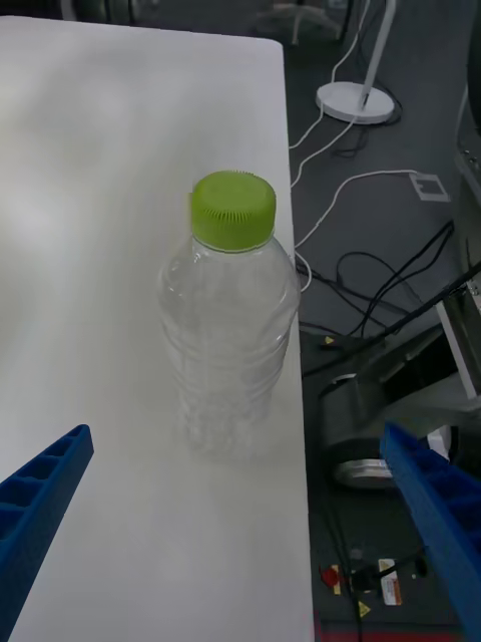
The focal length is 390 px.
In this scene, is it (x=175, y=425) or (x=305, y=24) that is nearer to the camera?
(x=175, y=425)

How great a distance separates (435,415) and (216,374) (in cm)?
48.3

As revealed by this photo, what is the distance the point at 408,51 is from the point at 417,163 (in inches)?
62.47

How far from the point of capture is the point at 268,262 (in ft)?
0.495

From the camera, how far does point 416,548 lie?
715 millimetres

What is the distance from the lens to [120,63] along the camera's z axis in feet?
2.329

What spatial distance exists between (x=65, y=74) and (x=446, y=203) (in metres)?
1.665

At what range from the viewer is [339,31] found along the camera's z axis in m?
3.161

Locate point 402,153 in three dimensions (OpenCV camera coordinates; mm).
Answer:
(845, -872, 2025)

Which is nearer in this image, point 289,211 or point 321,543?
point 289,211

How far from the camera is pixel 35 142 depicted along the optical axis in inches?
20.92

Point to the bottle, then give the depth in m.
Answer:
[230, 321], 0.160 m

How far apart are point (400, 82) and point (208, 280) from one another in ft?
10.134

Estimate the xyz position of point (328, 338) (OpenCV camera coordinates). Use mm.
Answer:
(230, 41, 1018)

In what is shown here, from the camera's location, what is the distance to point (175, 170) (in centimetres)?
51.4

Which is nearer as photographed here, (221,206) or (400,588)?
(221,206)

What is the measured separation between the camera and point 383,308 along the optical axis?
1.375 meters

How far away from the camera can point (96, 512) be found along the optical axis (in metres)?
0.262
